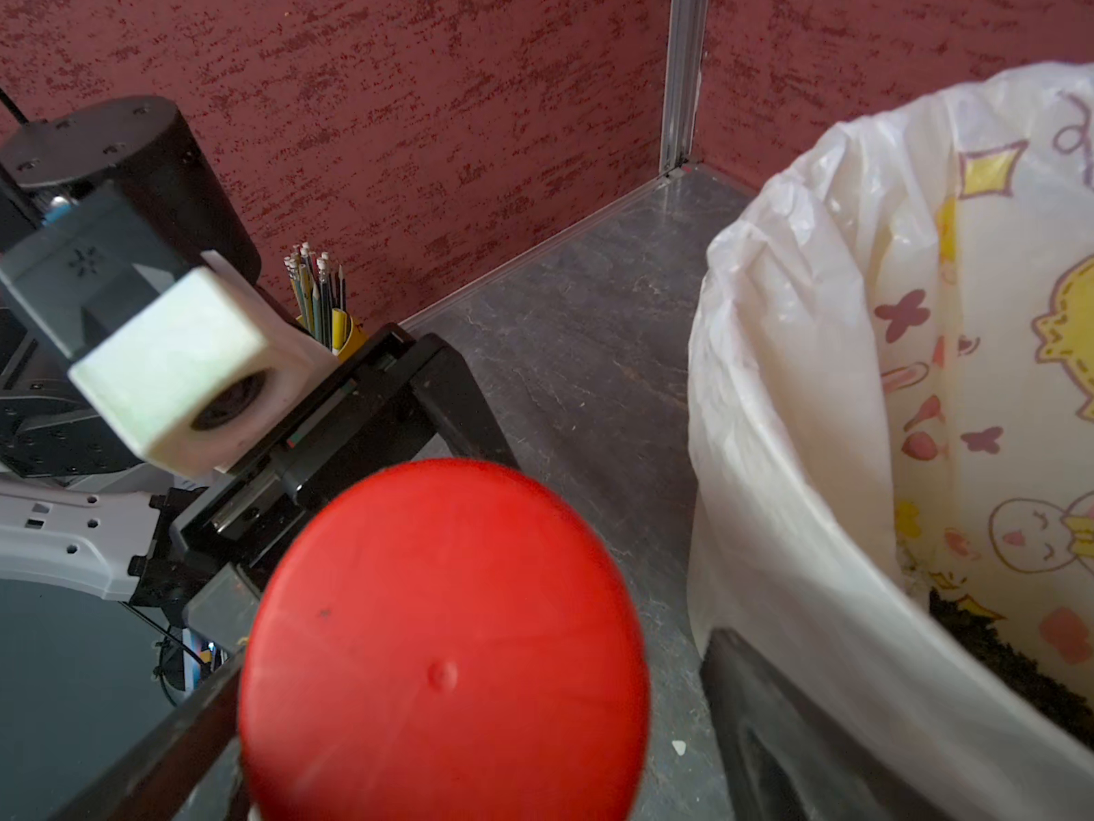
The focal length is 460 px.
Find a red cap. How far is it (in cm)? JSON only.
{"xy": [447, 685], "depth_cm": 6.7}
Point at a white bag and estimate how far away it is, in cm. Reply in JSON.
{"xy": [935, 266], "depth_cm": 20.5}
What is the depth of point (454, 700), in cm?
6.7
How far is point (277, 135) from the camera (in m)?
0.492
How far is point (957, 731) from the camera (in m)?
0.106
